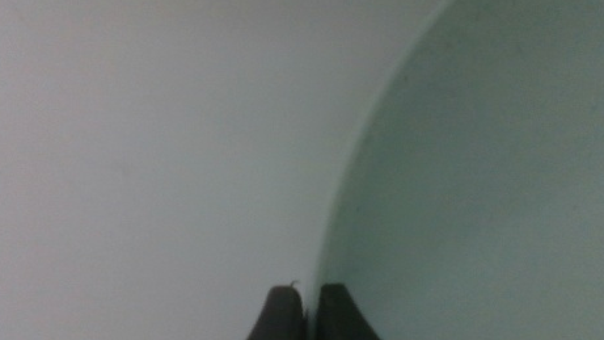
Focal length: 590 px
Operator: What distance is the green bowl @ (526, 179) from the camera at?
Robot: 160 mm.
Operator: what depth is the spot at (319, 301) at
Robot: 108 mm.
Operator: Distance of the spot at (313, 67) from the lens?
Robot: 196 mm.
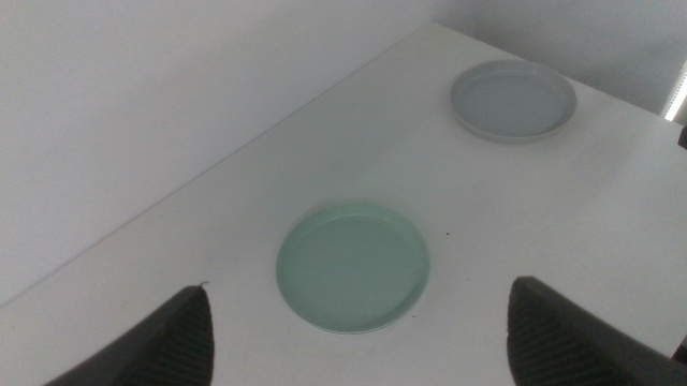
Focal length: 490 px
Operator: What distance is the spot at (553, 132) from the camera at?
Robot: 676 mm.
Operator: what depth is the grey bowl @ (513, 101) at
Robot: 742 mm.
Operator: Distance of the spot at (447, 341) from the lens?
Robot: 530 mm.
